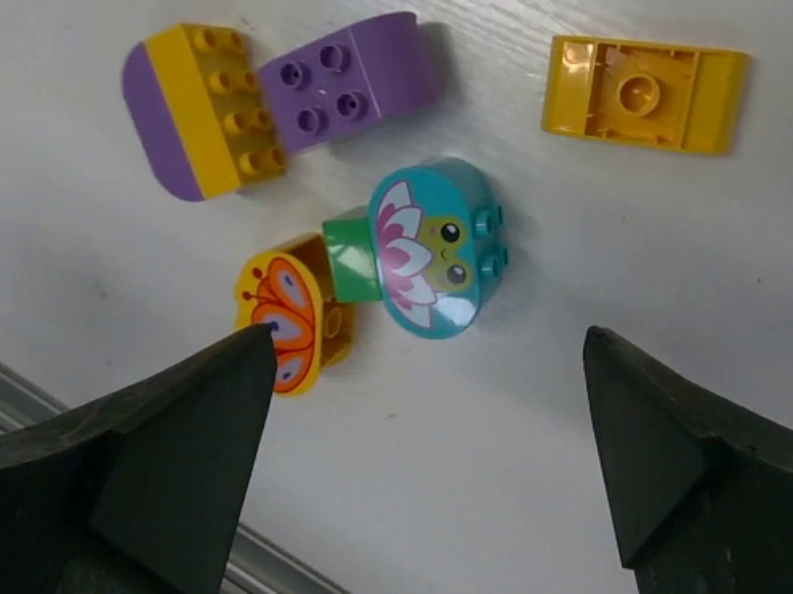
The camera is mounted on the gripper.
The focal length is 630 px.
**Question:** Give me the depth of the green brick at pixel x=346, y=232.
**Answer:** 22.9 centimetres

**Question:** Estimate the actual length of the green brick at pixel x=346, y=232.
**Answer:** 3.3 centimetres

